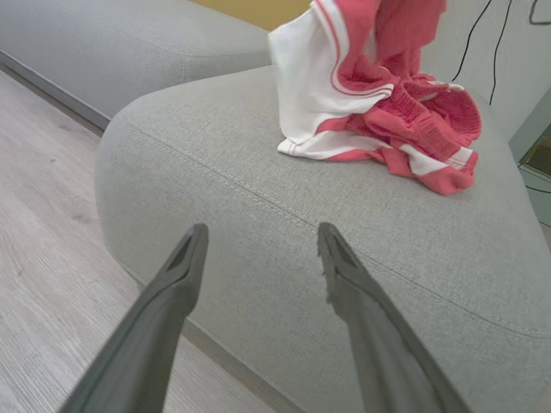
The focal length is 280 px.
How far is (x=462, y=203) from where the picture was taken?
293 mm

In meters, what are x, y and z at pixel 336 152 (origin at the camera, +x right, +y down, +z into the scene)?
(0.064, -0.057, 0.294)

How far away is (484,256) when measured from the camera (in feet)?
0.832

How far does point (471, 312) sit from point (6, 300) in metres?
0.643

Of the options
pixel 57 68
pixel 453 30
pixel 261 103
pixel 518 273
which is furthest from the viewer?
pixel 453 30

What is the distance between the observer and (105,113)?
72.3 cm

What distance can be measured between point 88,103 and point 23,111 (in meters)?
0.310

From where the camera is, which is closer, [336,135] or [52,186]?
[336,135]

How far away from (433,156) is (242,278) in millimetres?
226

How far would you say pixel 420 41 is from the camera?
0.911ft

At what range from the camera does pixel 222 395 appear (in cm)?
42.2

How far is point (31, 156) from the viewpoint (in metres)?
0.706

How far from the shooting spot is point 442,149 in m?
0.274

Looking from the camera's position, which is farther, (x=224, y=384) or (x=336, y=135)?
(x=224, y=384)

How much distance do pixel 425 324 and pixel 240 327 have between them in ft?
0.622

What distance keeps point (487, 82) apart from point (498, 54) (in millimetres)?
107

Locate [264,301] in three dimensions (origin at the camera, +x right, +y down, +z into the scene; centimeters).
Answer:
(-1.2, 9.4, 28.1)

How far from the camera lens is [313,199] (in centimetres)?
26.4

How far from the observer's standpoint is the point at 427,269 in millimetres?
241

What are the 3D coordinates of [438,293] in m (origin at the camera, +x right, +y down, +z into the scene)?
(0.135, 0.072, 0.234)

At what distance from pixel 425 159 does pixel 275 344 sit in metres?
0.243

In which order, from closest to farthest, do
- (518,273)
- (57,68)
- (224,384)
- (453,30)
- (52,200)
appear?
(518,273), (224,384), (52,200), (57,68), (453,30)

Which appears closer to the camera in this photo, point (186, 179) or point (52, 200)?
point (186, 179)
